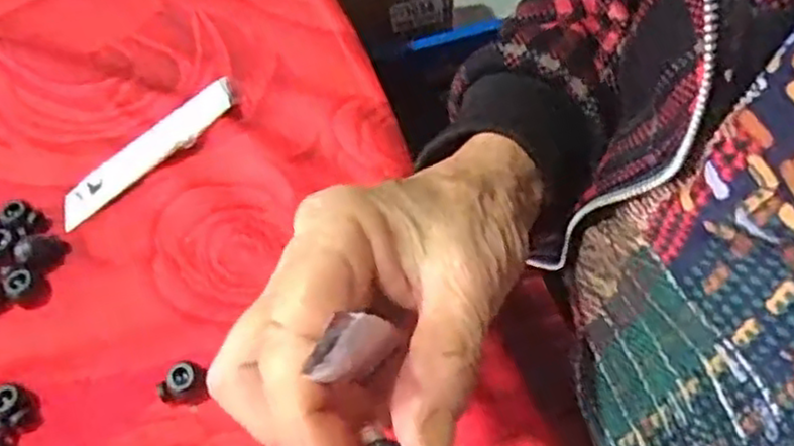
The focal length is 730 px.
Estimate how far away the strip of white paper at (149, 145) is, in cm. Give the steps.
Edge pixels: (63, 216), (233, 90)
Physical size: about 10.7 cm
Size in pixels = sqrt((233 - 63)^2 + (216 - 90)^2) = 212 px
Distance from the camera = focal length * physical size / size in pixels = 730 * 10.7 / 212 = 36.8 cm
